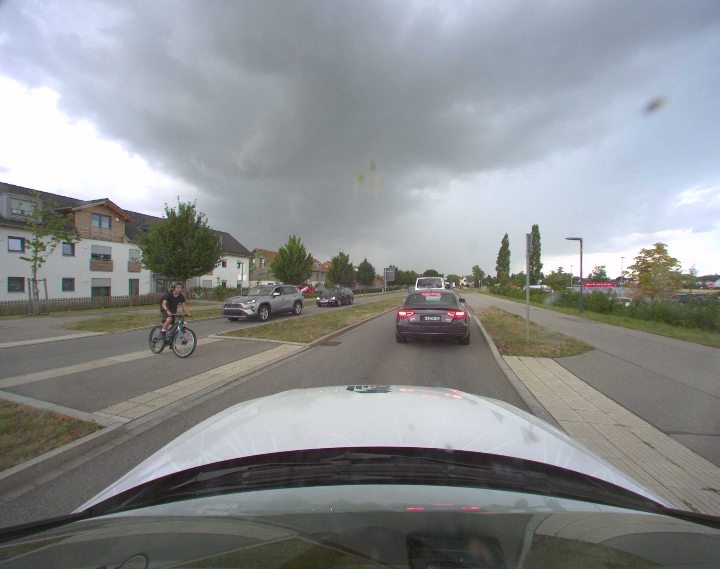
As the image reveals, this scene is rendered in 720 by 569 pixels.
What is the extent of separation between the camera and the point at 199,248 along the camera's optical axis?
16.2 m

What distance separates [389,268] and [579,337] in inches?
2113

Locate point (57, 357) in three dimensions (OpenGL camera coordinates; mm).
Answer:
(-6841, -1652, -6001)

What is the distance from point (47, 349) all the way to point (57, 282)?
22262 millimetres

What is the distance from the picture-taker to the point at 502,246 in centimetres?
7280

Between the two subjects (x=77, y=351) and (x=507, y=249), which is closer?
(x=77, y=351)

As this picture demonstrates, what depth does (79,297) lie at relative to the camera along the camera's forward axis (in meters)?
22.9

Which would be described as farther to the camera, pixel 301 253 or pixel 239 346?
pixel 301 253

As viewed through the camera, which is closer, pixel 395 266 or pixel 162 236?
pixel 162 236

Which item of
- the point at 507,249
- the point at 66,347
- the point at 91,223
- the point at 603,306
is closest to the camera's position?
the point at 66,347

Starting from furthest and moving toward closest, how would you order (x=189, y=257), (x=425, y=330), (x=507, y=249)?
(x=507, y=249) > (x=189, y=257) > (x=425, y=330)

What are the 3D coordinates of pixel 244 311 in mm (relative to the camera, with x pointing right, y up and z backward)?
(-5008, -1161, -11236)

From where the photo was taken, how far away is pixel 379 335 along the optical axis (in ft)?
26.9

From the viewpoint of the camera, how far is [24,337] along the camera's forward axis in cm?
877

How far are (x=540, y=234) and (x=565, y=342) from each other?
7445 cm

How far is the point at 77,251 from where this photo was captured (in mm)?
22710

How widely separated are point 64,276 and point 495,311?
32.5 meters

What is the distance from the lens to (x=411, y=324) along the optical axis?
6.27 m

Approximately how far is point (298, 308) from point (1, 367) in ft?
31.9

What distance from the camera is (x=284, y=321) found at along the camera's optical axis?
36.0ft

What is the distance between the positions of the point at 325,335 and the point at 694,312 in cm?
1484

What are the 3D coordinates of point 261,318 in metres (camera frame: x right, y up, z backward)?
(-4.46, -1.50, -11.62)

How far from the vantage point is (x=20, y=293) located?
19737 mm
